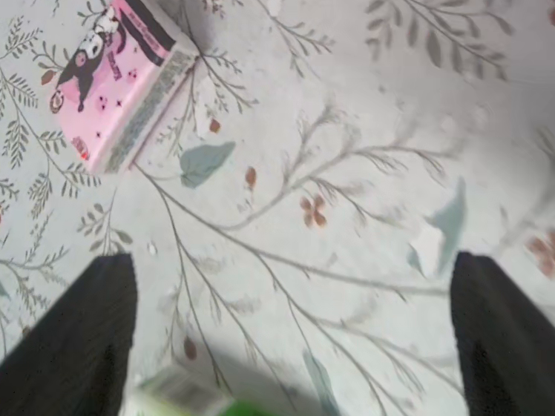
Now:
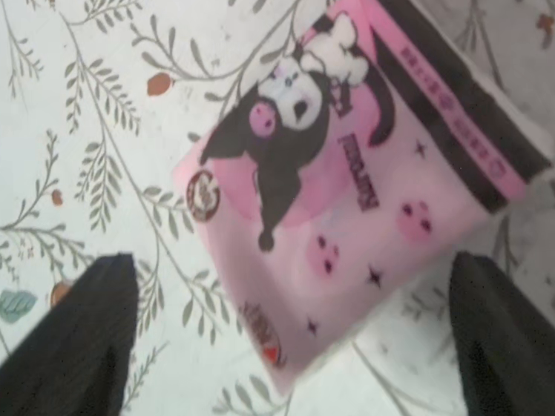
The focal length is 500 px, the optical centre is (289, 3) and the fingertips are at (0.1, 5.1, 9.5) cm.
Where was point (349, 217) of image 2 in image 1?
[110, 84]
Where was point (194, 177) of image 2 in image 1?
[53, 98]
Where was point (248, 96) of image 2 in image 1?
[76, 52]
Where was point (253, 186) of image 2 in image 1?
[76, 88]
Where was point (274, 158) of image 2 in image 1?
[84, 73]
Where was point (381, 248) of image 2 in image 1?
[121, 91]
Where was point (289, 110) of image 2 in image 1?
[90, 51]
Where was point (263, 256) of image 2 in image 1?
[80, 115]
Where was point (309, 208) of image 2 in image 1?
[95, 87]
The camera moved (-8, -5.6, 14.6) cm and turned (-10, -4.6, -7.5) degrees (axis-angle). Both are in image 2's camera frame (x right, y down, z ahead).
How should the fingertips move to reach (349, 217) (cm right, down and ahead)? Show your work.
Same point in image 1: (110, 84)
Lens distortion: small
Without the rotation = (110, 84) rotated by (10, 4.6, 7.5) degrees = (152, -25)
Shift in y = -25 - 217 = -242 px
Pixels from centre = -25 - 3 = -28 px
Depth = (focal length × move down - pixels from centre × move ahead) / shift = (500 × (-5.6) - (-28) × 14.6) / (-242) = (-2800 - (-408.8)) / (-242) = -2391.2 / (-242) = 9.9 cm
Right of the camera ≈ 1.2 cm
Down from the camera ≈ 4.0 cm
From the fingertips = (right, down, depth) - fingertips = (1.2, 4.0, 9.9) - (0.1, 5.1, 9.5) = (1.1, -1.1, 0.4) cm
Between the fingers? maybe
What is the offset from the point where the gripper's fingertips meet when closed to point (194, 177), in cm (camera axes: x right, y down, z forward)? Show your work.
Same point in image 1: (53, 98)
Lens distortion: small
Without the rotation = (53, 98) rotated by (10, 4.6, 7.5) degrees = (99, -19)
Shift in y = -19 - 177 = -196 px
Pixels from centre = -19 - 3 = -22 px
Depth = (focal length × move down - pixels from centre × move ahead) / shift = (500 × (-5.6) - (-22) × 14.6) / (-196) = (-2800 - (-321.2)) / (-196) = -2478.8 / (-196) = 12.6 cm
Right of the camera ≈ -2.4 cm
Down from the camera ≈ 4.1 cm
From the fingertips = (right, down, depth) - fingertips = (-2.4, 4.1, 12.6) - (0.1, 5.1, 9.5) = (-2.5, -1.0, 3.1) cm
Between the fingers? no
